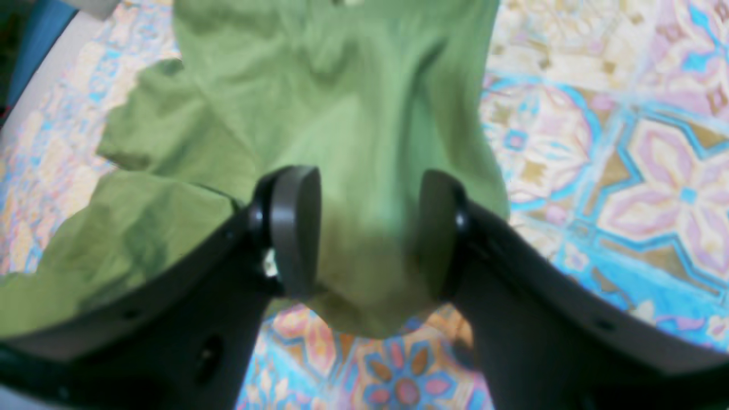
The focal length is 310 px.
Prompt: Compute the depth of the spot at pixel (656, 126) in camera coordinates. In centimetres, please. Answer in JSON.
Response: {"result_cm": 16.8}

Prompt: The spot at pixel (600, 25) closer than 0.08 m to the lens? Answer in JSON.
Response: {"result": false}

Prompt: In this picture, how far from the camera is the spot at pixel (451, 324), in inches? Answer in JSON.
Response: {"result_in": 7.8}

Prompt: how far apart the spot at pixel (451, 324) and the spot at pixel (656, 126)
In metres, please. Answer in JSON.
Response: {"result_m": 0.160}

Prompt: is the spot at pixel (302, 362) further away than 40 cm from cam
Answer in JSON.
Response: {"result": false}

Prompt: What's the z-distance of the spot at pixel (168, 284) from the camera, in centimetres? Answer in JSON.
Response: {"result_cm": 6.4}

